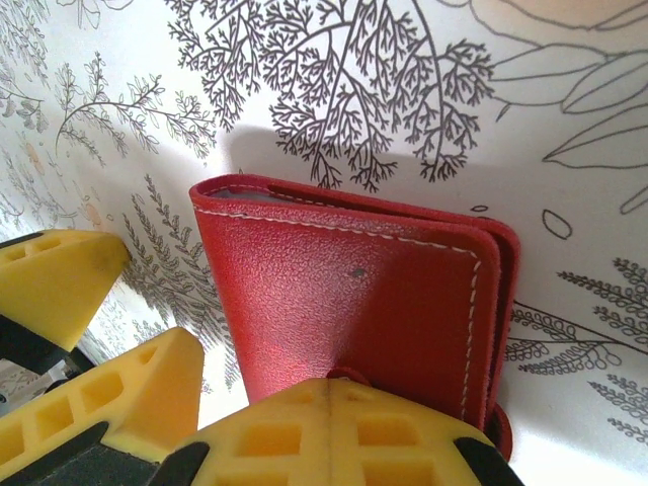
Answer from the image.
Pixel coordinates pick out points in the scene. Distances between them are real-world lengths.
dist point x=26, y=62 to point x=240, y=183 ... 105mm
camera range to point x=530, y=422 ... 71mm
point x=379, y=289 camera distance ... 68mm
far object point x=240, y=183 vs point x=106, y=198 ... point x=106, y=198
